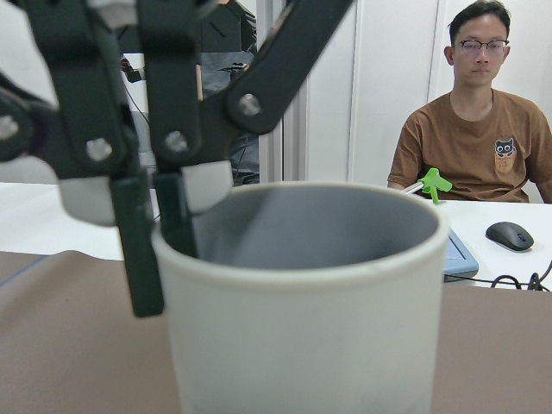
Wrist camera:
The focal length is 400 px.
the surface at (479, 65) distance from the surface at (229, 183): 141.0 cm
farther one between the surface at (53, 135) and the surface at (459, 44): the surface at (459, 44)
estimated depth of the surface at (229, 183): 12.0 cm
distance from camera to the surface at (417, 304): 9.8 cm
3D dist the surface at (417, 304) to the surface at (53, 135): 10.4 cm
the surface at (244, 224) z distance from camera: 15.5 cm
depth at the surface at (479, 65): 128.2 cm
